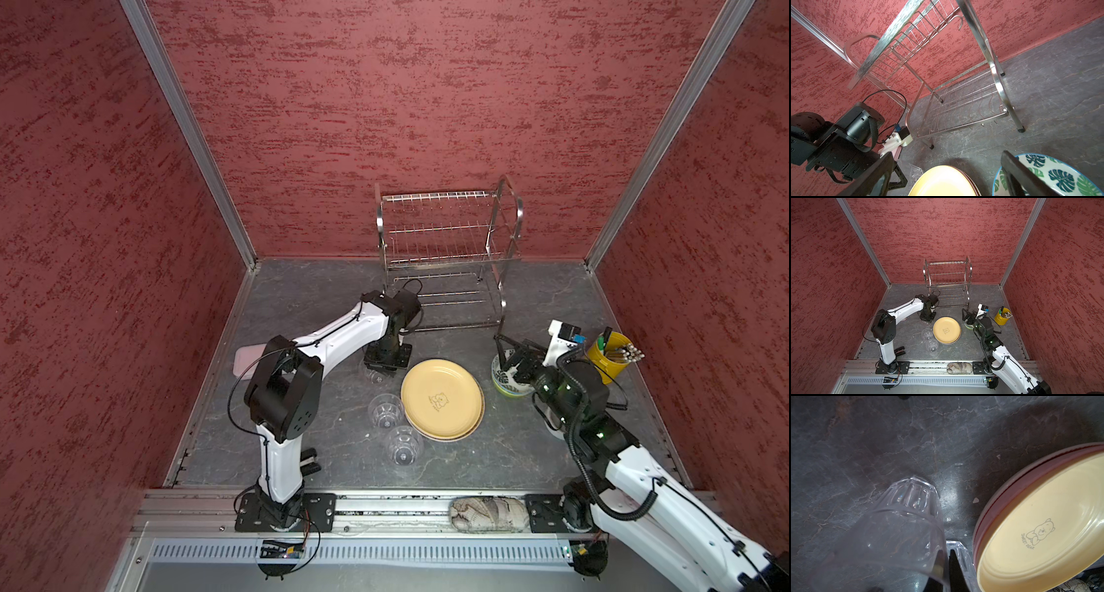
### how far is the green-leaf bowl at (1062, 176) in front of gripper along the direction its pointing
Approx. 2.7 centimeters.

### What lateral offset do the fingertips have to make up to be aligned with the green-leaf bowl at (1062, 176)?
Maybe 16.6 centimeters right.

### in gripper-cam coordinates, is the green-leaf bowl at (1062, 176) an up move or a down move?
In the picture, down.

